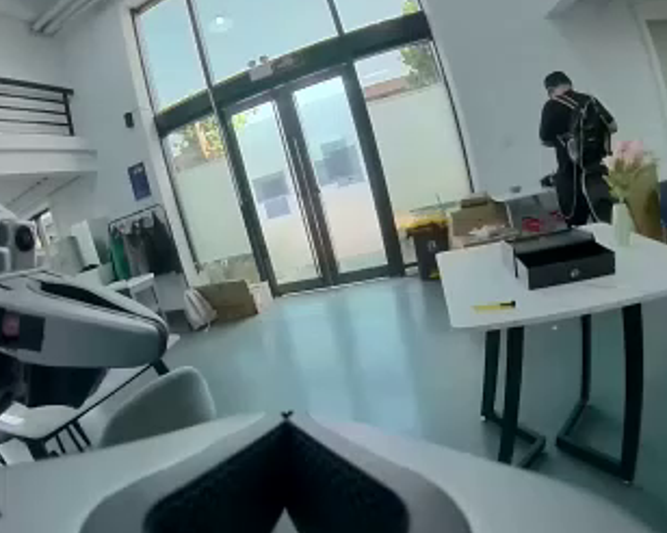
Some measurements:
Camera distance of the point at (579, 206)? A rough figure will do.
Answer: 221 cm
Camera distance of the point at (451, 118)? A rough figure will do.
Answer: 327 cm
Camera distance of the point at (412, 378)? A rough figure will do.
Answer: 190 cm
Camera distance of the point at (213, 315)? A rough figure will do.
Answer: 368 cm
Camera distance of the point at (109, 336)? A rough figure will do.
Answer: 14 cm
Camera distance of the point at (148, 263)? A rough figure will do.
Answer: 364 cm
